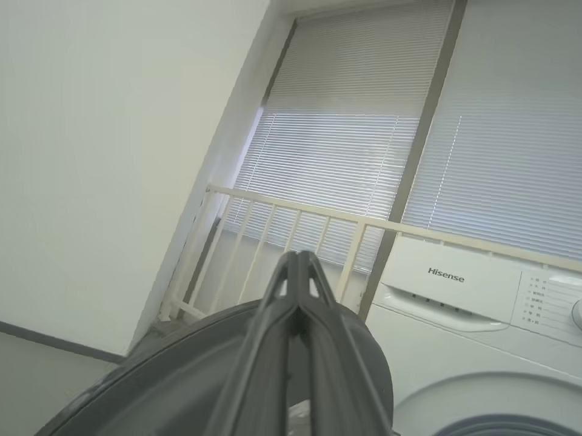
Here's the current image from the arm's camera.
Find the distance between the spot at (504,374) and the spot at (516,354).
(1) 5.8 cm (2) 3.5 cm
(2) 3.5 cm
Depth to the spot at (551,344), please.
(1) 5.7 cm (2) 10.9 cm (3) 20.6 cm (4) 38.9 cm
(4) 38.9 cm
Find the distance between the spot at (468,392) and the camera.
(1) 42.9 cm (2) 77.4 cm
(1) 42.9 cm
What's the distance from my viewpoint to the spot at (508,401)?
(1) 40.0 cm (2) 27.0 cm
(1) 40.0 cm
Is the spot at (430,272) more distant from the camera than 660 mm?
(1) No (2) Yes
(1) No
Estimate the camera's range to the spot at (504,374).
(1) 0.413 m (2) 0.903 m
(1) 0.413 m
